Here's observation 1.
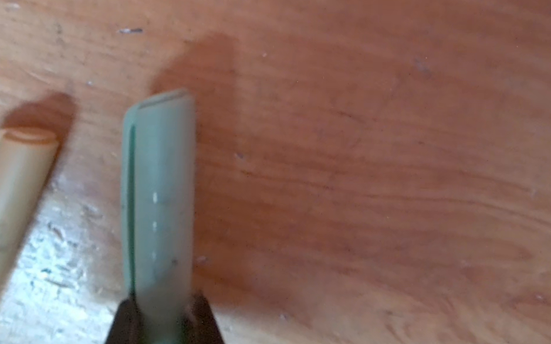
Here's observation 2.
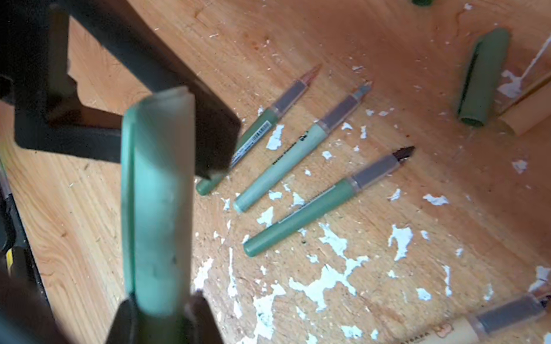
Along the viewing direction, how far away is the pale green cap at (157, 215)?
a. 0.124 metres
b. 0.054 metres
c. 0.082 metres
c

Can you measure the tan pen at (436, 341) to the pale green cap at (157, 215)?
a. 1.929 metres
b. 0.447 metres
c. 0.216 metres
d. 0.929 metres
c

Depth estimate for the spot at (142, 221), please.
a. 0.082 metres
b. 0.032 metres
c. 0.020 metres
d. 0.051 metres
a

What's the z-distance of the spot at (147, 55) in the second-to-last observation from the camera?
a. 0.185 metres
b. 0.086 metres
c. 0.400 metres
b

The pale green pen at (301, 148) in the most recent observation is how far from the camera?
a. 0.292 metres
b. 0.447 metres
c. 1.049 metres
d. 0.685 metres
a

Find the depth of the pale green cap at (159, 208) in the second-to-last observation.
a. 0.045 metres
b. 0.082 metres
b

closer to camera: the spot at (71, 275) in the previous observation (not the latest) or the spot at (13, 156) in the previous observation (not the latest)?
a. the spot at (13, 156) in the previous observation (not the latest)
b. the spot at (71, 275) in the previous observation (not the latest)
a

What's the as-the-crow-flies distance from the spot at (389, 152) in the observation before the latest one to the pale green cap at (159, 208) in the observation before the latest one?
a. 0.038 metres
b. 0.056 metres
b

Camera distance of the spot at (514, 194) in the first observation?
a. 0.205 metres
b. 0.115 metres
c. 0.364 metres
b

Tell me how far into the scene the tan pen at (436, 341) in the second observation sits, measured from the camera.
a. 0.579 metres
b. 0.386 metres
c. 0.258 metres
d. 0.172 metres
c

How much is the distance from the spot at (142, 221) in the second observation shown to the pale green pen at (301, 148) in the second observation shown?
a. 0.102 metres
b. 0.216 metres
b

